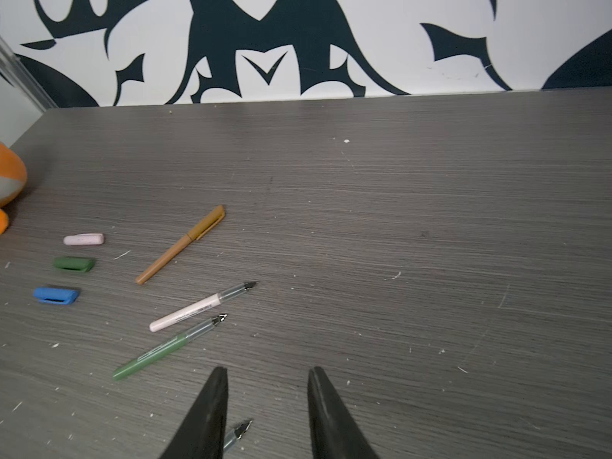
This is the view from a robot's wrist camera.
Would the pink cap at column 90, row 238 mostly fit inside a crop of the image's left half?
yes
Relative to the pink cap at column 90, row 238, does the gripper go toward or away from it when sliding slightly left in the camera's view?
toward
